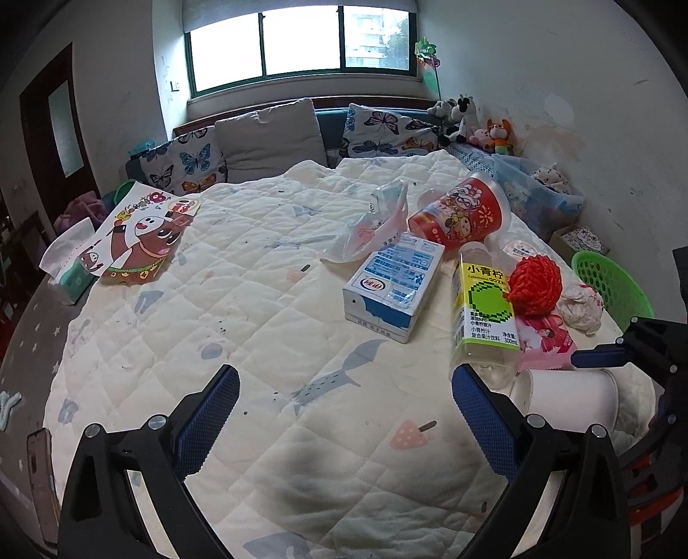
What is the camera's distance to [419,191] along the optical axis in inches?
18.15

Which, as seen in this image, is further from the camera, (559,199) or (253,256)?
(559,199)

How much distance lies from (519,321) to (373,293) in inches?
5.71

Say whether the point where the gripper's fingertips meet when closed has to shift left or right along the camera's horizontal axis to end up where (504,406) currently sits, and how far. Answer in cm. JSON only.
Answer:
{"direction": "right", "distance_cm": 5.6}

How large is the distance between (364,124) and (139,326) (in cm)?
152.7

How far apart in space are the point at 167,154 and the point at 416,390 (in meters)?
1.729

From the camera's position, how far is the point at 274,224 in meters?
0.386

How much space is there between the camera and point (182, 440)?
2.32 inches

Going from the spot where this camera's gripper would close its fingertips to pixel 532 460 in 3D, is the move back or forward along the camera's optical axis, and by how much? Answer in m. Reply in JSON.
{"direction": "back", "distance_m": 0.085}

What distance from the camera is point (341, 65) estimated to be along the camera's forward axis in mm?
1677

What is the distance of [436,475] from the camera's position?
0.479 ft

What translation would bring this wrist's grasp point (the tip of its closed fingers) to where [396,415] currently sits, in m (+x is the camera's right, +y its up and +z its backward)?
(0.041, -0.058, -0.052)

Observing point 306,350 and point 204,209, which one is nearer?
point 306,350

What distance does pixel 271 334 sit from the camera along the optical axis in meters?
0.242

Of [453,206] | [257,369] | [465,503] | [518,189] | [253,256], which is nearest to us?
[465,503]

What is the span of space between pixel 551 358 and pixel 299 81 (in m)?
2.318

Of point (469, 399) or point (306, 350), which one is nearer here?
point (469, 399)

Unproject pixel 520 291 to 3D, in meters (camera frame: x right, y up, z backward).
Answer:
(0.156, 0.001, -0.196)

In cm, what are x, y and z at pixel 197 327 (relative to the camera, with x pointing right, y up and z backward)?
(-15.6, -3.7, -25.1)

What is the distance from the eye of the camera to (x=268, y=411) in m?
0.188

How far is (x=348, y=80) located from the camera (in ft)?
5.397

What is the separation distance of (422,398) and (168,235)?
0.454 meters

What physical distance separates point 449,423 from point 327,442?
0.093 metres

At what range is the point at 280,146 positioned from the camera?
1294 mm

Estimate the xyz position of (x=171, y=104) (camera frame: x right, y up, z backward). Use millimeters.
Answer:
(-1247, 1371, -1247)

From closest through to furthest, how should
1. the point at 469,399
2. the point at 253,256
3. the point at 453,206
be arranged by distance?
the point at 469,399 < the point at 453,206 < the point at 253,256

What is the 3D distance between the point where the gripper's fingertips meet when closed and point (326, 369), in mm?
90
